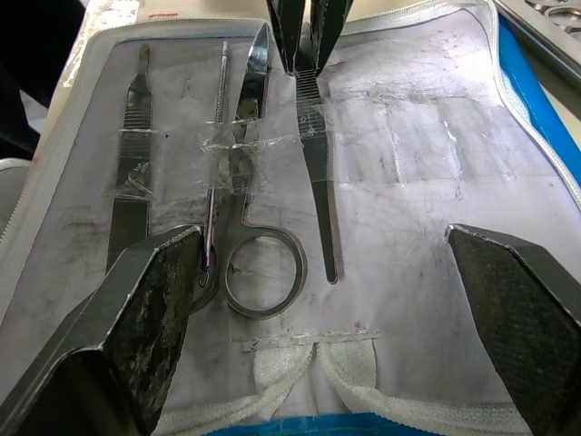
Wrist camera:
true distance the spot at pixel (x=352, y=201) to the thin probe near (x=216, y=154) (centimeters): 5.1
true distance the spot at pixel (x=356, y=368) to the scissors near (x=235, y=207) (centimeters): 6.0
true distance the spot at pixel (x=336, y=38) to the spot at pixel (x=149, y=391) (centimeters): 12.8
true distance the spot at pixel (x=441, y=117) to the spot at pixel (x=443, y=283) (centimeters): 6.5
